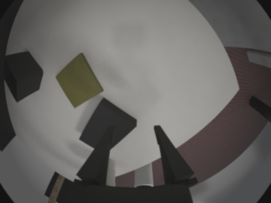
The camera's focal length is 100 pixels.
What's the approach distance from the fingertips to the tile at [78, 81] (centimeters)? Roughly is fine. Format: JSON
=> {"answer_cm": 5}
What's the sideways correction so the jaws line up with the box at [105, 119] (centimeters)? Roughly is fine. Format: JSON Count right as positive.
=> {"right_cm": -5}
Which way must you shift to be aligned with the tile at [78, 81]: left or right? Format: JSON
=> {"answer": "left"}
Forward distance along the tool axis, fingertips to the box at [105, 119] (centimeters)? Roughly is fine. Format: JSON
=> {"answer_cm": 4}
